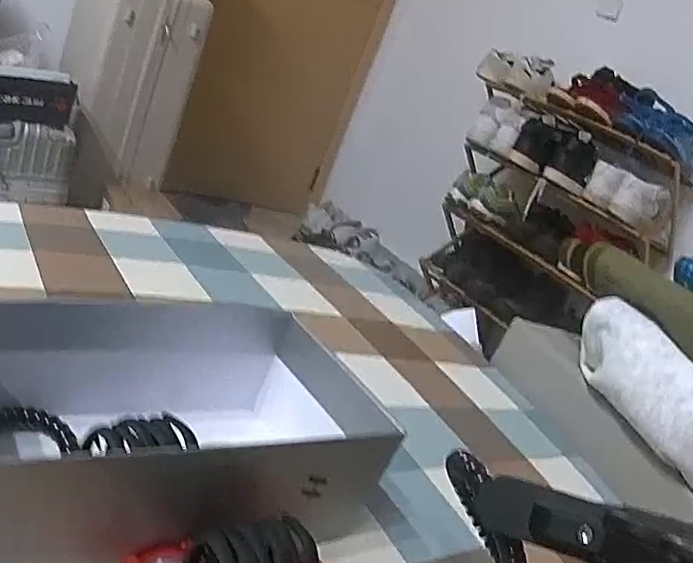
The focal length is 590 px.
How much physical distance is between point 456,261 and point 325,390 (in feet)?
5.28

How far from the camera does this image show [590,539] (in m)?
0.16

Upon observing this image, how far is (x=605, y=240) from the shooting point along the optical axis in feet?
4.86

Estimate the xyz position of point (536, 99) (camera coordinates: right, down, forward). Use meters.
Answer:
(0.546, -0.530, 1.568)

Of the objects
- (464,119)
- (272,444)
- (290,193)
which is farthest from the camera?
(290,193)

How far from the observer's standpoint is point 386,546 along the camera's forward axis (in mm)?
271

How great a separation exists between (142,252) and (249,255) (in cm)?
12.0

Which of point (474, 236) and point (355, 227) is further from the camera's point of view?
point (355, 227)

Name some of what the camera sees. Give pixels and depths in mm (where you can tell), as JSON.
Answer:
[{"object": "grey open box", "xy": [159, 502], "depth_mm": 176}, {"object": "black coil band", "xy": [255, 550]}]

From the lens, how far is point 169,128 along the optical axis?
1611 millimetres

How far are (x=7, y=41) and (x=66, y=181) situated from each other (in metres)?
0.53

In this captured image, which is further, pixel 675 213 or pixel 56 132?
pixel 675 213

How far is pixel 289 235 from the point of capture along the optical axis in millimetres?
2276

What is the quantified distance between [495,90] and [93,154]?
117.7 centimetres

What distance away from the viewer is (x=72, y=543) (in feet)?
0.53

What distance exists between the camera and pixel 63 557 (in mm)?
161

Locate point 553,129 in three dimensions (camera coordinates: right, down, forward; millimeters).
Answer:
(569, -432, 1515)

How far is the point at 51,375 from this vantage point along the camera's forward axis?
0.771 feet
